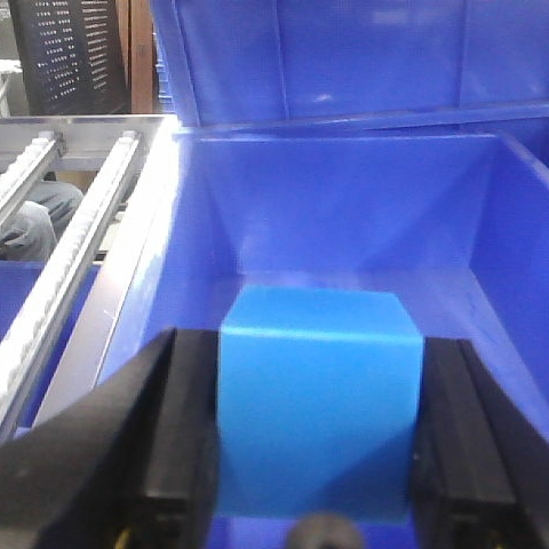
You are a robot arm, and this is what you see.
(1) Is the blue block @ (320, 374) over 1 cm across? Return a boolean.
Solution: True
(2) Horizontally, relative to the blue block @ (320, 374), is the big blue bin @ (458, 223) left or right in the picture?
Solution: right
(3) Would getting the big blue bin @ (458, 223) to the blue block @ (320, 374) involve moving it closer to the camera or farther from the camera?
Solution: closer
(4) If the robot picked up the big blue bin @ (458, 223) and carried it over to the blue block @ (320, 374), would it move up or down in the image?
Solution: down
